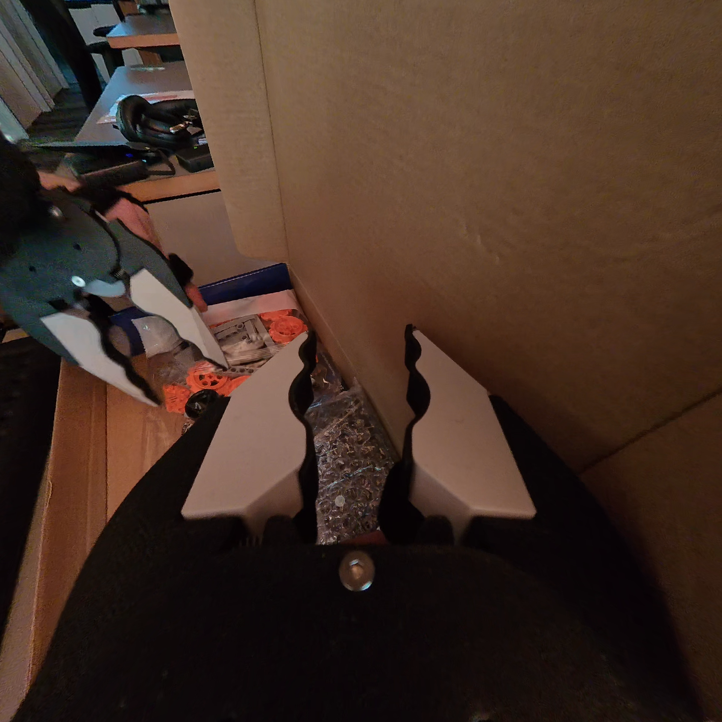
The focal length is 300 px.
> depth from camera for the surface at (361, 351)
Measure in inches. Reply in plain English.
In this image, the depth of the surface at (361, 351) is roughly 9.0 in.
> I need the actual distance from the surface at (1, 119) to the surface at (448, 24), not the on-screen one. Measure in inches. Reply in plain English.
Measured in 3D, the distance from the surface at (1, 119) to the surface at (448, 24) is 188.8 in.
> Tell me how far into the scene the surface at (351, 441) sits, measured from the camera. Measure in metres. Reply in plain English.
The surface at (351, 441) appears at a camera distance of 0.232 m.
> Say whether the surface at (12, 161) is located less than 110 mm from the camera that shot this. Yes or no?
no
